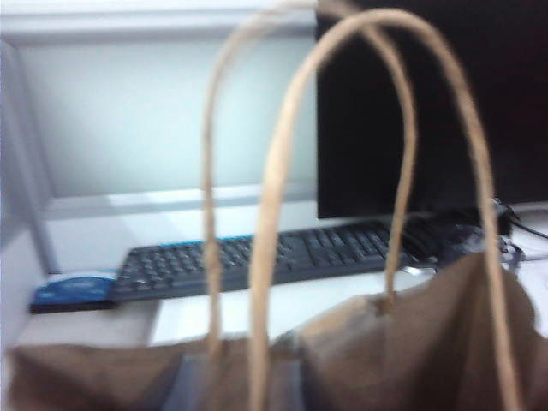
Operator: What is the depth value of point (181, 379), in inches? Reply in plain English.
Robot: The estimated depth of point (181, 379) from the camera is 3.3in.
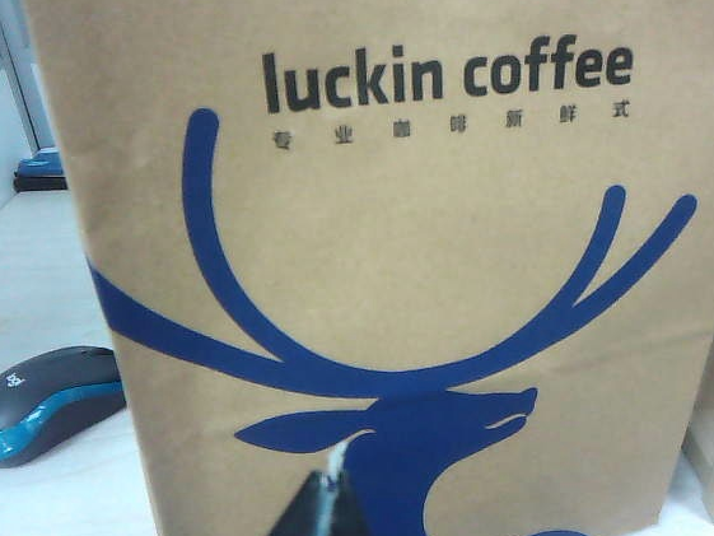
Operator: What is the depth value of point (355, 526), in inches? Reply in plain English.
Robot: The estimated depth of point (355, 526) from the camera is 3.3in.
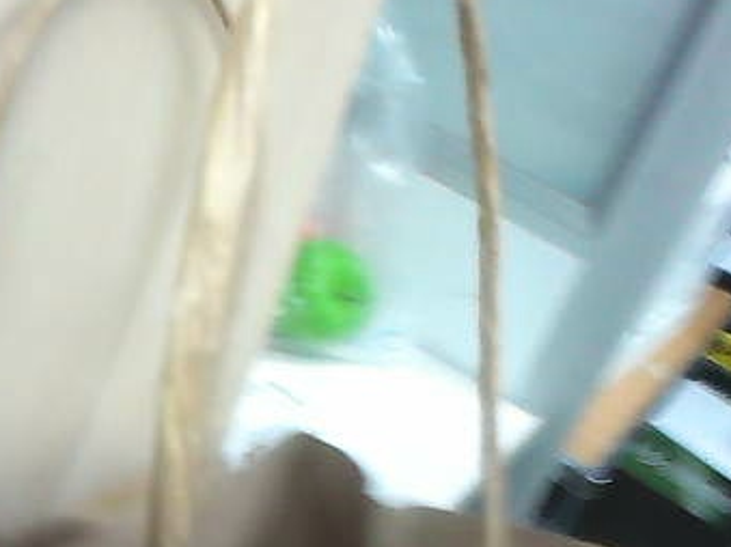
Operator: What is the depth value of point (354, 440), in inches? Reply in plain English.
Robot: The estimated depth of point (354, 440) from the camera is 24.9in.
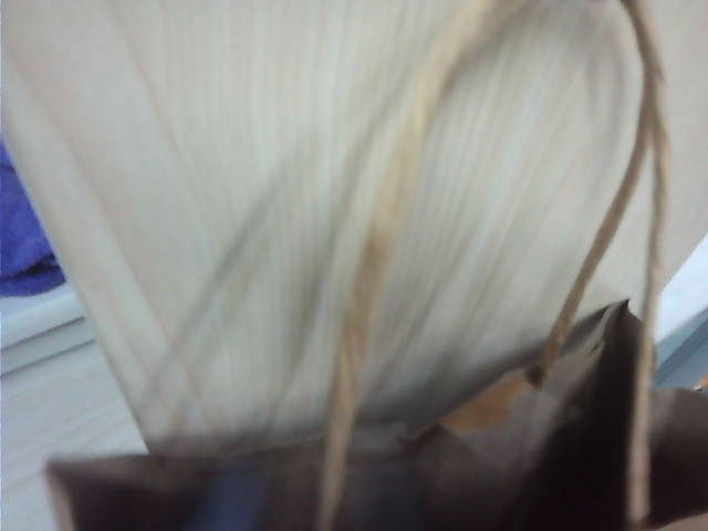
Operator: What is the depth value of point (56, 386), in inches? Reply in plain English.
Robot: The estimated depth of point (56, 386) from the camera is 9.7in.
